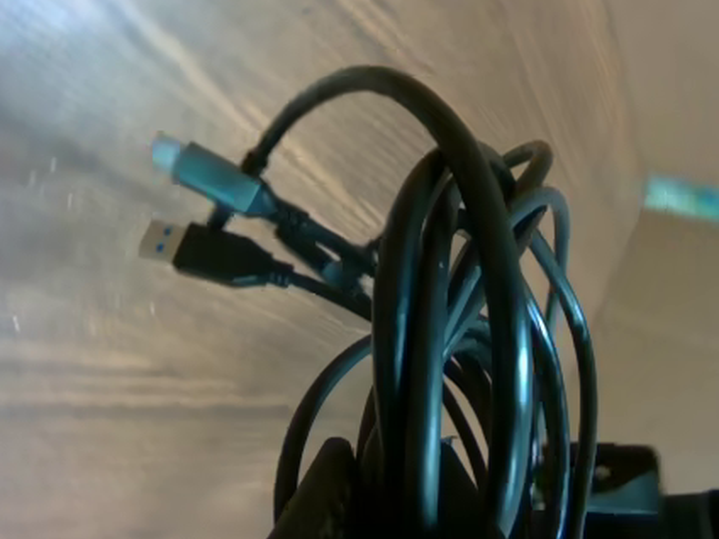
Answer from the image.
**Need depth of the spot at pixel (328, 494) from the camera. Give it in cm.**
7.2 centimetres

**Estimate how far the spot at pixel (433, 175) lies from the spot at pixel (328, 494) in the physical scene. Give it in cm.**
4.8 centimetres

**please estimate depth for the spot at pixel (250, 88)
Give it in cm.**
32.7 centimetres

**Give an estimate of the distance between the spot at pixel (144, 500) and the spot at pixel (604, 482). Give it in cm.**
28.4 centimetres

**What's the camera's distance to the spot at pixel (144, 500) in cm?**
36.6 centimetres

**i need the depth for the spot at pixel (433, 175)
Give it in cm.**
8.4 centimetres

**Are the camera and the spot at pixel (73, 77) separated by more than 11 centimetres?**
yes

